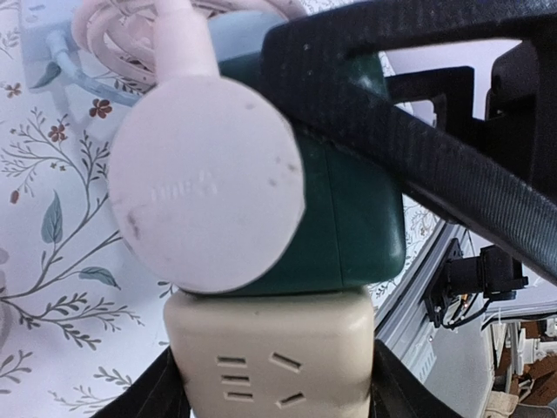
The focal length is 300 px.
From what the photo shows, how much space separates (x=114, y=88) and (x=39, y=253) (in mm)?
122

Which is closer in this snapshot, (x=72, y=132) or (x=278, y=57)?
(x=278, y=57)

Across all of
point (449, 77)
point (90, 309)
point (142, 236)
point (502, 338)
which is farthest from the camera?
point (502, 338)

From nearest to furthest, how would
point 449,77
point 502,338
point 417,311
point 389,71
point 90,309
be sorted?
1. point 449,77
2. point 90,309
3. point 417,311
4. point 389,71
5. point 502,338

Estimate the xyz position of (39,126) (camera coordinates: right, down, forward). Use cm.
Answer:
(-15.3, -5.1, 14.6)

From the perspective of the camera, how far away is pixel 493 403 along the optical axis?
108.6cm

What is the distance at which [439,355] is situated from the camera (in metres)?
0.391

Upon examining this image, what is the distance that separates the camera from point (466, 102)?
0.099 metres

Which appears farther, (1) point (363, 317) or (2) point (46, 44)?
(2) point (46, 44)

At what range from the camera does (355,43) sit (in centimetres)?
4.4

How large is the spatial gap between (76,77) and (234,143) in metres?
0.187

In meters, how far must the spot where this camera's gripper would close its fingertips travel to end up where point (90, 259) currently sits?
0.130

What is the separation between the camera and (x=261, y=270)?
0.049 m

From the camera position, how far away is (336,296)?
65mm

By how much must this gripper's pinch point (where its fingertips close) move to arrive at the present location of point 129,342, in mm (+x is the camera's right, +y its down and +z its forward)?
(-91, 32, 62)

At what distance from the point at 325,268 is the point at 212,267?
23 millimetres

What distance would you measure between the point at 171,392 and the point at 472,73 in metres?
0.154

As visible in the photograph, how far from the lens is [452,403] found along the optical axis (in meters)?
0.406

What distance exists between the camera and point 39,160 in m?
0.144

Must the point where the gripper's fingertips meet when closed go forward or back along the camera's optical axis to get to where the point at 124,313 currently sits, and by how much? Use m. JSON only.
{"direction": "forward", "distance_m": 0.066}

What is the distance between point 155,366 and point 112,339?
0.368ft

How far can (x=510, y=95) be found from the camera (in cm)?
7.3

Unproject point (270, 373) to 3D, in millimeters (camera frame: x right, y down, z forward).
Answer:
(-1, 41, 64)

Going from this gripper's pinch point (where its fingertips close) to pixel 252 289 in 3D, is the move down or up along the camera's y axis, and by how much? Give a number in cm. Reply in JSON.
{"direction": "up", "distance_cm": 3.4}

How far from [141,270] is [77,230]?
0.048m

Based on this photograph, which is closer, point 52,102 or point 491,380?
point 52,102

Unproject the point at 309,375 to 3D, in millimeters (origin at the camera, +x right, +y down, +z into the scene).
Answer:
(8, 41, 63)
